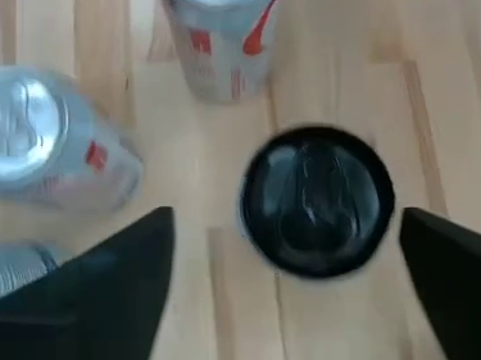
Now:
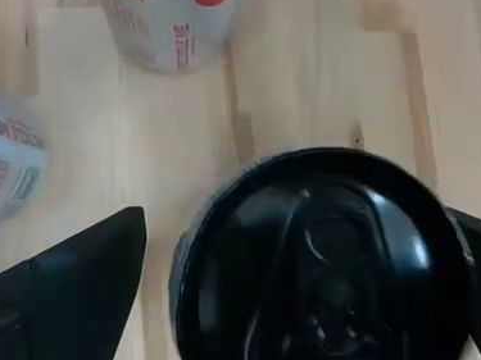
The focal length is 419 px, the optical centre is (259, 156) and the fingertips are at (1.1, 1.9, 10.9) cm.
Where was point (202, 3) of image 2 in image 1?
[248, 54]
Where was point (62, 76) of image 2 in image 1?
[151, 109]
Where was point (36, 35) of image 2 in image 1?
[133, 82]
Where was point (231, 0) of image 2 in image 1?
[268, 49]
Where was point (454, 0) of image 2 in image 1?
[448, 34]
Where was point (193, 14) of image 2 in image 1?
[243, 62]
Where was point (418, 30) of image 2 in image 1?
[418, 59]
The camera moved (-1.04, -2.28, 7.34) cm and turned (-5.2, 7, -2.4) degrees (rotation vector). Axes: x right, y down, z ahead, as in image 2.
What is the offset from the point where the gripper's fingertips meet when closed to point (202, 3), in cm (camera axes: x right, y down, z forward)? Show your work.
In image 1: (248, 54)
Lens distortion: small
Without the rotation = (248, 54) rotated by (5.2, -7, 2.4) degrees = (201, 10)
Disparity in y = 10 - 3 = 7 px, too small to triangulate
Depth by eye ~ 15.5 cm
Right of the camera = (x - centre x) * depth / focal length = (202 - 259) * 15.5 / 419 = -2.1 cm
Down from the camera = (y - centre y) * depth / focal length = (3 - 156) * 15.5 / 419 = -5.7 cm
From the fingertips = (right, down, depth) - fingertips = (-2.1, -5.7, 15.5) - (1.1, 1.9, 10.9) = (-3.2, -7.6, 4.6) cm
If I closed now, would that point be between the fingertips? no
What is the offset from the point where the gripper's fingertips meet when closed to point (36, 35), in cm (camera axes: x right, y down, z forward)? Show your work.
In image 1: (133, 82)
Lens distortion: small
Without the rotation = (133, 82) rotated by (5.2, -7, 2.4) degrees = (76, 31)
Disparity in x = 76 - 36 = 40 px
Pixels from centre = 76 - 259 = -183 px
Depth = (focal length * move right - pixels from centre * move ahead) / disparity = (419 * (-1.04) - (-183) * 7.34) / 40 = (-435.76 - (-1343.22)) / 40 = 907.46 / 40 = 22.7 cm
Right of the camera = (x - centre x) * depth / focal length = (36 - 259) * 22.7 / 419 = -12.1 cm
Down from the camera = (y - centre y) * depth / focal length = (35 - 156) * 22.7 / 419 = -6.6 cm
From the fingertips = (right, down, depth) - fingertips = (-12.1, -6.6, 22.7) - (1.1, 1.9, 10.9) = (-13.2, -8.5, 11.8) cm
If I closed now, would that point be between the fingertips? no
